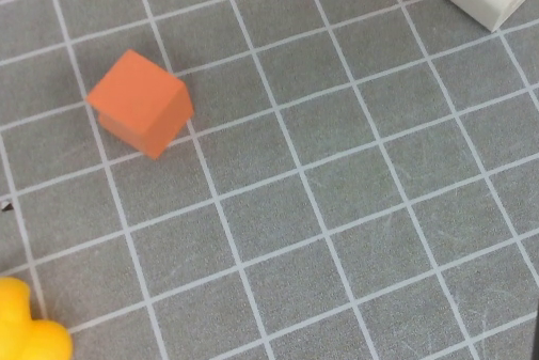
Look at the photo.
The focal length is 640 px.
Operator: Estimate depth: the yellow duck. Measure in cm.
Robot: 29.4
Operator: Not the length, the width: how wide is the salmon-orange cube near (143, 105)? Measure in cm.
Robot: 4.8
Operator: i need the depth for the salmon-orange cube near (143, 105)
Measure in cm.
Robot: 33.3
